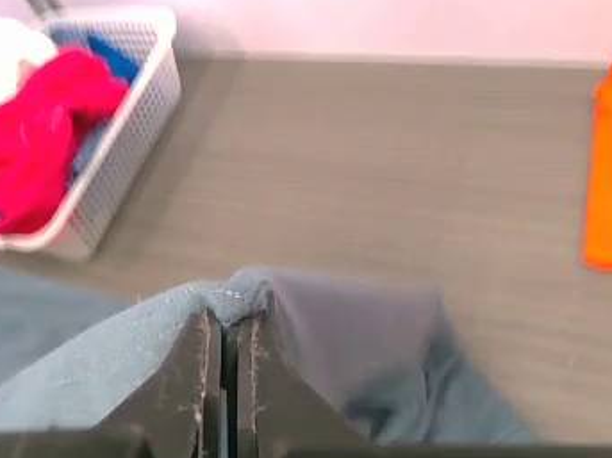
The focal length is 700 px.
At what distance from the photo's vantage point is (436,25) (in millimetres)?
777

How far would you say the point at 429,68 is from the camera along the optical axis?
0.820m

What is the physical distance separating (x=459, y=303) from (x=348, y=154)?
222 millimetres

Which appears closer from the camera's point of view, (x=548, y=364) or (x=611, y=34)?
(x=548, y=364)

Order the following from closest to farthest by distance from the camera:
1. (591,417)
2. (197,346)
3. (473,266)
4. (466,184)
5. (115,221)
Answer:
(197,346) < (591,417) < (473,266) < (466,184) < (115,221)

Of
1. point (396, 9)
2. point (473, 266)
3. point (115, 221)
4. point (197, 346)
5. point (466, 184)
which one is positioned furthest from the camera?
point (115, 221)

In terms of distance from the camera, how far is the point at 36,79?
792mm

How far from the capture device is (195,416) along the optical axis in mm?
86

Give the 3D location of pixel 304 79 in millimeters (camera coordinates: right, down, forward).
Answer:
(-4, -185, 873)

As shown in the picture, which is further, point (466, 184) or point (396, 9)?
point (396, 9)

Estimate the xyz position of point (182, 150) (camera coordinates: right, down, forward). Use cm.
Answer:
(-15.5, -9.8, 87.1)

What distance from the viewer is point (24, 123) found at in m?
0.742

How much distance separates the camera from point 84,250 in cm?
79.5

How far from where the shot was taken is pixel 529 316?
0.628m

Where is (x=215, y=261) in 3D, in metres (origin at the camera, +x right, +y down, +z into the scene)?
(-0.101, 0.035, 0.763)

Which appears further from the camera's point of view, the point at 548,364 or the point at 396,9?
the point at 396,9

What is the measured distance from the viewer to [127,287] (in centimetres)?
77.9

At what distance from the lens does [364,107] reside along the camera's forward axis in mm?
818

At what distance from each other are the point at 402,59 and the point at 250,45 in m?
0.202

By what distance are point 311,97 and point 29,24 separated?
423mm

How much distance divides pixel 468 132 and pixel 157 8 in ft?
1.362

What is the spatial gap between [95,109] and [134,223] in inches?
5.79

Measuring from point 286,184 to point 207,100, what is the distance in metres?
0.194
